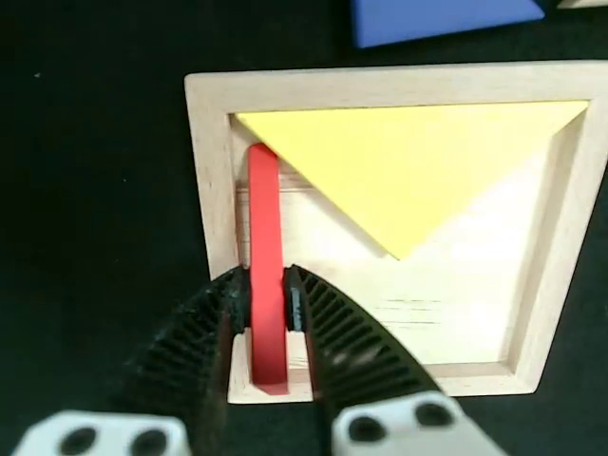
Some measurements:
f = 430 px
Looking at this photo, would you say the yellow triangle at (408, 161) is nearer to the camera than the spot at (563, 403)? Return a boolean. true
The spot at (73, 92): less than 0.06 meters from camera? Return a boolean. false
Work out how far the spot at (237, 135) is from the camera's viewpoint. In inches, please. 5.2 inches
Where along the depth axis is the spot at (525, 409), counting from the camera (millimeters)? 192 millimeters
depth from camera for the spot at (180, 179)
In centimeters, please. 13.7 centimeters
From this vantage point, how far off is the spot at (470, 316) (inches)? 6.6 inches
